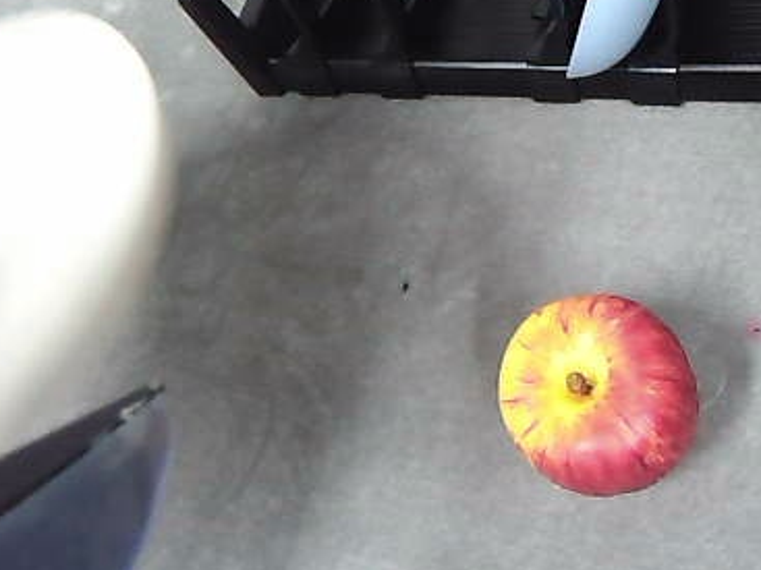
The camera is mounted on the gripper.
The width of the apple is seven centimetres.
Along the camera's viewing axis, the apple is thirty-two centimetres out.
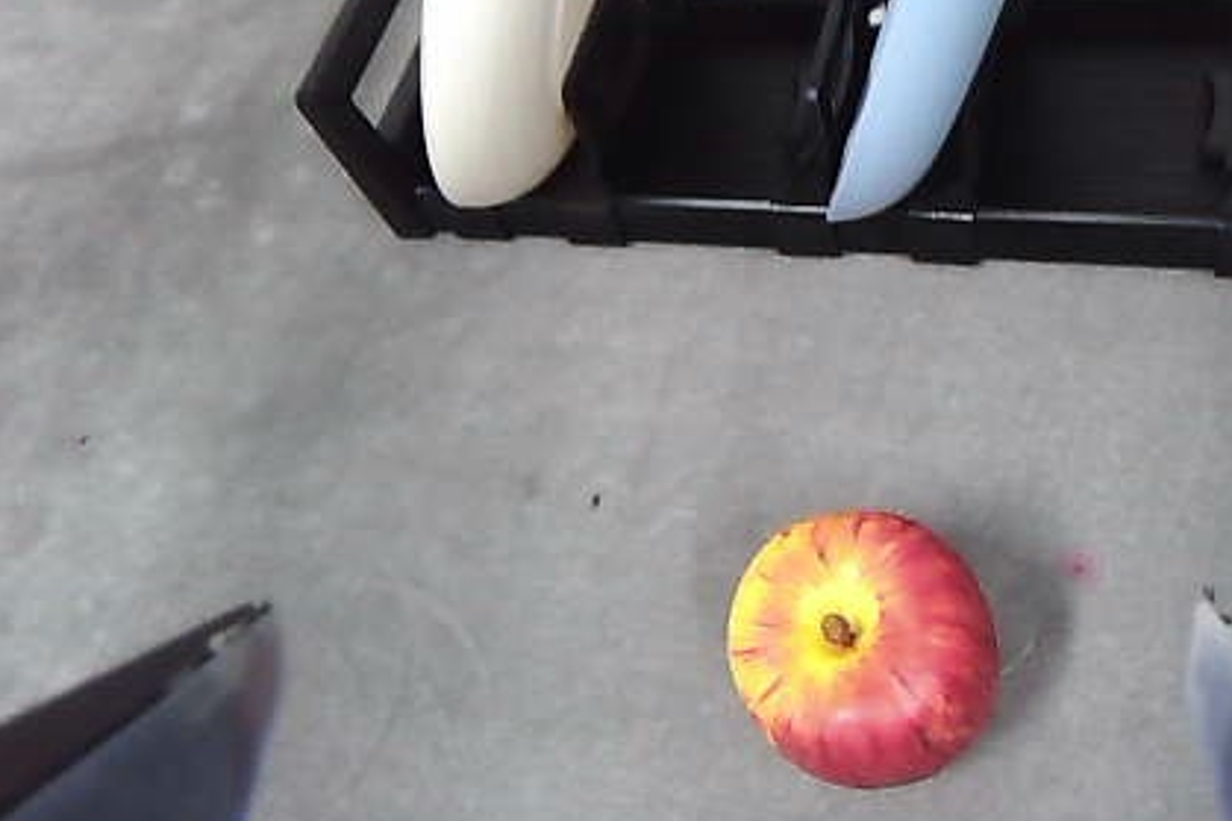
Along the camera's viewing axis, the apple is thirty-four centimetres out.
